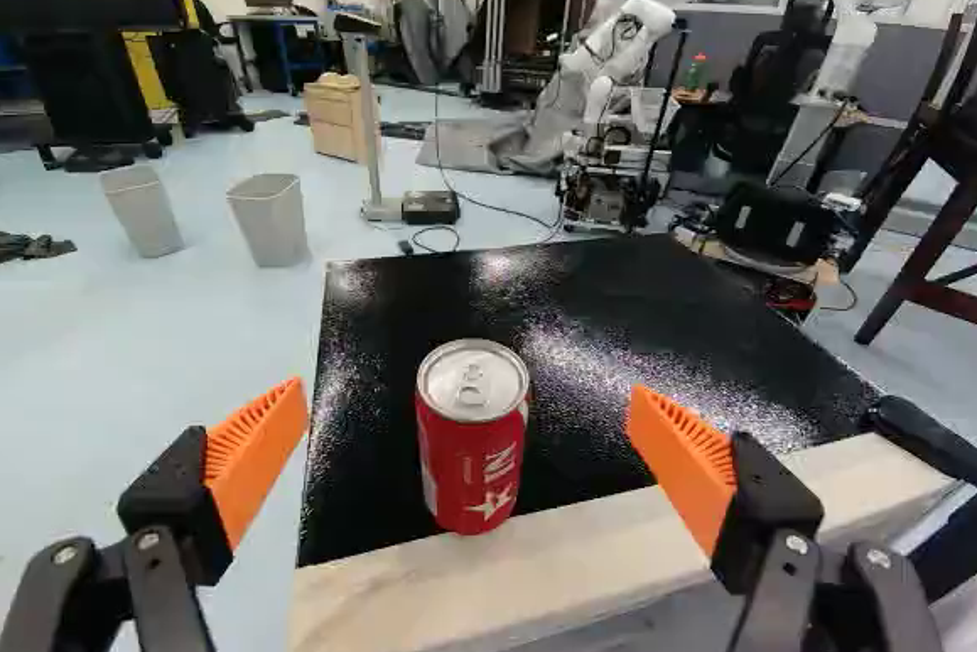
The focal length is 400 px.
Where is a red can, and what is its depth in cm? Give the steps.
Pixel: (473, 396)
Opposite edges: (419, 437), (523, 437)
Size in the image = 523 − 419 = 104 px
Actual size ≈ 5.1 cm
Distance from the camera = focal length × actual size / size in the image = 400 × 5.1 / 104 = 19.6 cm
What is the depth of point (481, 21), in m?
4.97
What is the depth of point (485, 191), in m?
2.93
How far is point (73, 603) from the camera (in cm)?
8.9
